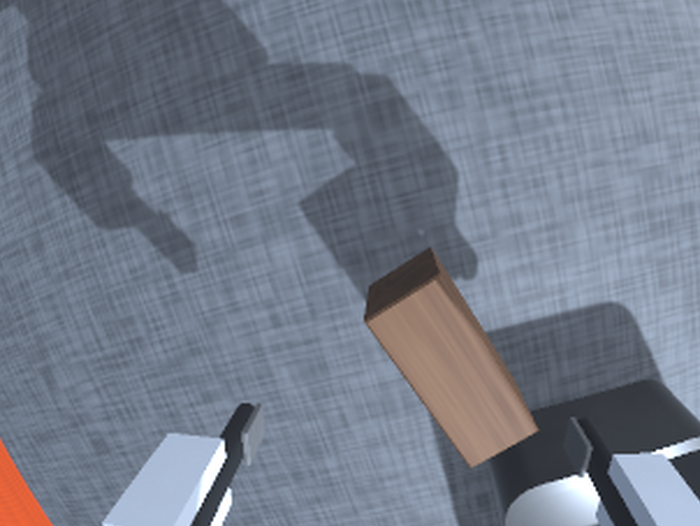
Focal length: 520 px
more remote of the block at x=448, y=358 and point x=251, y=126: point x=251, y=126
the bin at x=548, y=469 depth (from camera) (centimetres): 19
point x=358, y=193 distance to camera (centimetres): 22
viewer distance to point x=483, y=96 (centimetres): 20
true distance the bin at x=548, y=469 to the block at x=448, y=358 (centimetres): 7
point x=263, y=59 distance from lens (centimetres): 21
